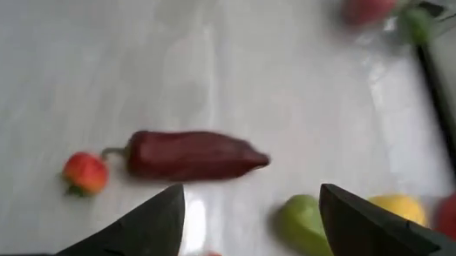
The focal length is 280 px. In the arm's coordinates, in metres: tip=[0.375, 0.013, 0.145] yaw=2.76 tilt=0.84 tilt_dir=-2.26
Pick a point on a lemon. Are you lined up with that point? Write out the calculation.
Lemon: pixel (401, 205)
Going straight down, the gripper lands at: (180, 241)
Error right in the picture ≈ 0.211 m
Error up in the picture ≈ 0.038 m
Picture right, in the arm's axes = (cos(yaw), sin(yaw)) = (cos(2.76), sin(2.76)) = (-0.928, 0.372)
Picture up, in the arm's axes = (-sin(yaw), cos(yaw)) = (-0.372, -0.928)
Move = error right × picture right + error up × picture up = 0.211 × (-0.928, 0.372) + 0.038 × (-0.372, -0.928) = (-0.210, 0.043) m
Target = tip + move = (0.375, 0.013) + (-0.210, 0.043) = (0.165, 0.056) m
Distance to move = √((-0.210)² + 0.043²) = 0.214 m
Lined up (within 0.02 m)? 0.214 ≥ 0.02, so no
